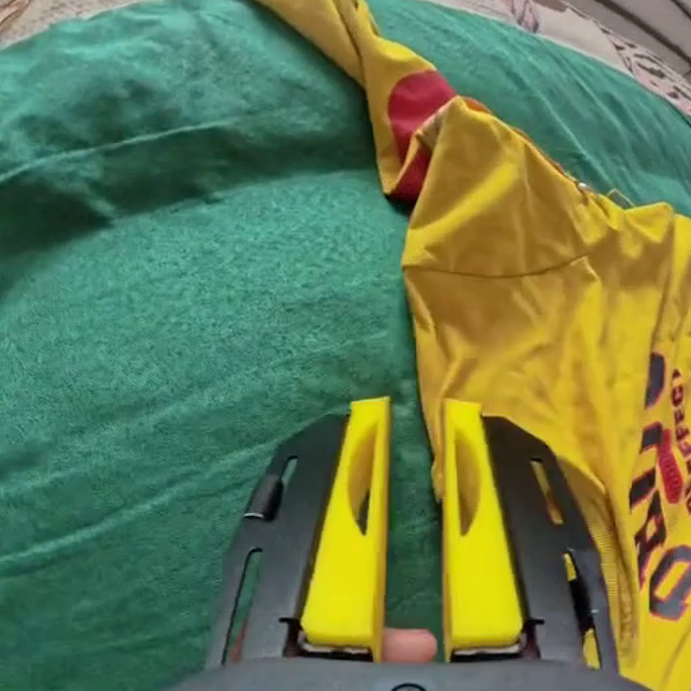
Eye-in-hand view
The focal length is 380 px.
[request] Ranking pixel (672, 392) and pixel (652, 187) by distance from the camera, which comes out farther? Return JSON.
[reply] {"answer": "pixel (652, 187)"}
[request] What's the z-distance of pixel (214, 395) from the camera in cm? Return JSON.
[reply] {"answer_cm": 16.9}
[request] What distance separates pixel (420, 143) from the camera in cm? Return JSON.
[reply] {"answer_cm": 20.8}
[request] If you stretched a string from pixel (672, 392) straight to pixel (420, 143), how long would it be in cm? Return JSON.
[reply] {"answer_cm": 28.0}
